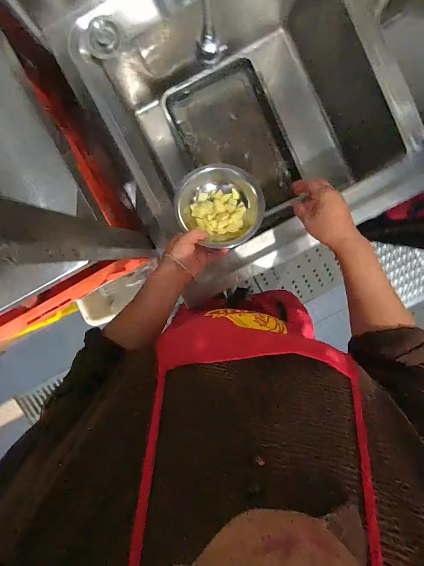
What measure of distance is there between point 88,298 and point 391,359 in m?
1.03

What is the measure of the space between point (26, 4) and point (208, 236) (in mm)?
564

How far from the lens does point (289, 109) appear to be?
2.748 feet

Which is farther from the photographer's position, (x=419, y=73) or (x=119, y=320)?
(x=419, y=73)

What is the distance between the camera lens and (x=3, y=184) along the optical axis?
562 millimetres

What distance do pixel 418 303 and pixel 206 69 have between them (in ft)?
4.62

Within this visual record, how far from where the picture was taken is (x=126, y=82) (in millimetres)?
706

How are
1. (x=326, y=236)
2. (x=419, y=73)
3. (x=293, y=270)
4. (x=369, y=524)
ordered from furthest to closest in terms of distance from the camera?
(x=293, y=270) → (x=419, y=73) → (x=326, y=236) → (x=369, y=524)

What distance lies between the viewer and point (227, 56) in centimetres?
79.9

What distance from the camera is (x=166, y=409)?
9.78 inches

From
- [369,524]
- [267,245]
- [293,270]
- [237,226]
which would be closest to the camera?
[369,524]

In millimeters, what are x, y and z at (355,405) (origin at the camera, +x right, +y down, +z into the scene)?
(130, 111, 258)

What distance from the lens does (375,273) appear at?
41.3 centimetres

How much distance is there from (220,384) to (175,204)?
14.88 inches

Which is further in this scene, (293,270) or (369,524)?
(293,270)

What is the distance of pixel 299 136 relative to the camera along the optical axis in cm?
84.5

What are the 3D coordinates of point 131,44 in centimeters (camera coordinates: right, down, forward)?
(-17.9, -53.0, 63.3)

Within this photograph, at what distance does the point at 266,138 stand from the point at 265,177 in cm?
11.2

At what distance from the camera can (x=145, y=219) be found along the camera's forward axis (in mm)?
640

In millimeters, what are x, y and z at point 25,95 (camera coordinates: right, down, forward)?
(-343, -344, 525)

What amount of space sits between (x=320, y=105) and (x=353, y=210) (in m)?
0.40

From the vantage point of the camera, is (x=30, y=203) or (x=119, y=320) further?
(x=30, y=203)

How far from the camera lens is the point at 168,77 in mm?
759
